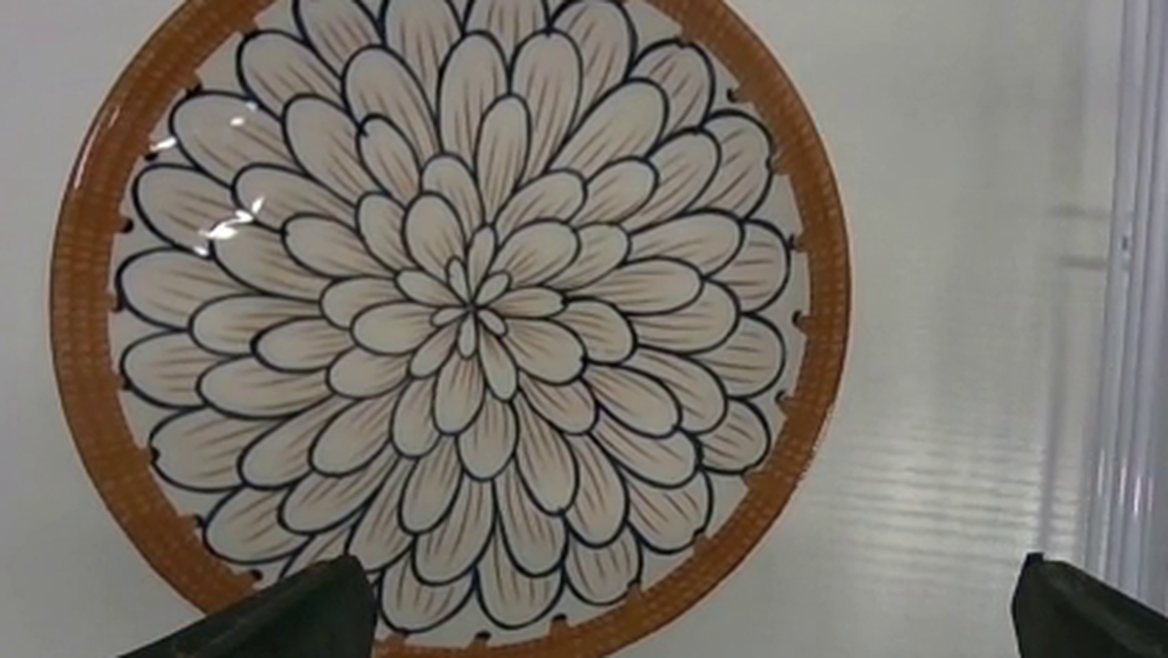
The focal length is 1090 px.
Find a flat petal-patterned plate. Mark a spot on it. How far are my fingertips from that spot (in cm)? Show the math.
Where the fingertips would meet: at (687, 580), depth ≈ 14.9 cm
Flat petal-patterned plate: at (450, 292), depth ≈ 30.4 cm
Ahead = object depth - fingertip depth = 30.4 - 14.9 = 15.5 cm
Right of the fingertips ≈ -7.3 cm
Down from the fingertips ≈ -6.1 cm
Total distance = √(ahead² + right² + down²) = √(15.5² + (-7.3)² + (-6.1)²) = 18.2 cm
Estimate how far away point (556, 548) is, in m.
0.295
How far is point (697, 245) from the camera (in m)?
0.300
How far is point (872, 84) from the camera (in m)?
0.313
